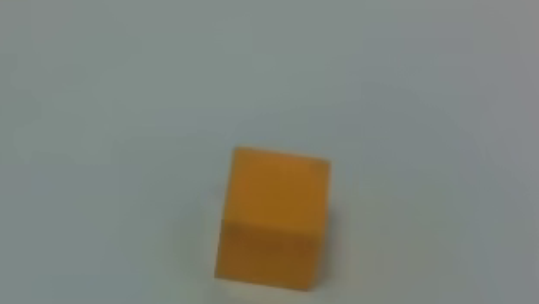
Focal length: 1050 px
I'm wondering whether the orange cube at (273, 216) is less wide than 2 inches.
A: Yes B: No
-> A
How far does the orange cube at (273, 216) lie from the point of view of this shot?
A: 3.3 inches B: 9.6 inches C: 5.6 inches D: 16.3 inches
-> D
